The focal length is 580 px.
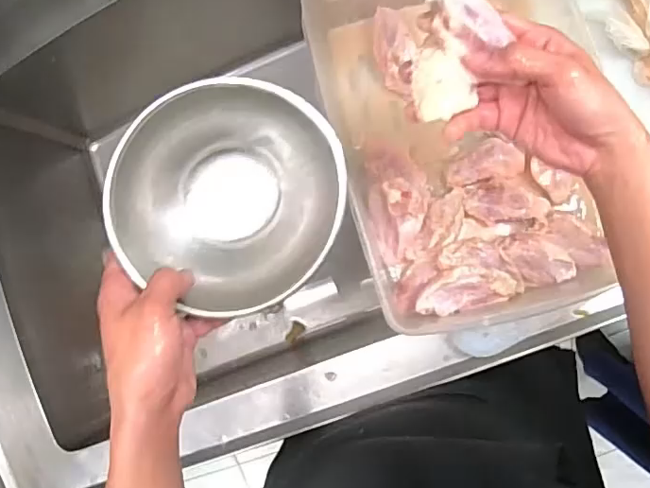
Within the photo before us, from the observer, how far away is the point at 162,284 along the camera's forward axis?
1.267 feet

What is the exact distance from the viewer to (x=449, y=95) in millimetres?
378

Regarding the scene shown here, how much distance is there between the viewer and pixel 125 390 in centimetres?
36.3

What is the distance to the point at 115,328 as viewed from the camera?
1.228ft

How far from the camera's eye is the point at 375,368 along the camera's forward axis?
602 millimetres

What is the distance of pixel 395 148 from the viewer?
1.806 ft

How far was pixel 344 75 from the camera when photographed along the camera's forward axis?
57.7 cm
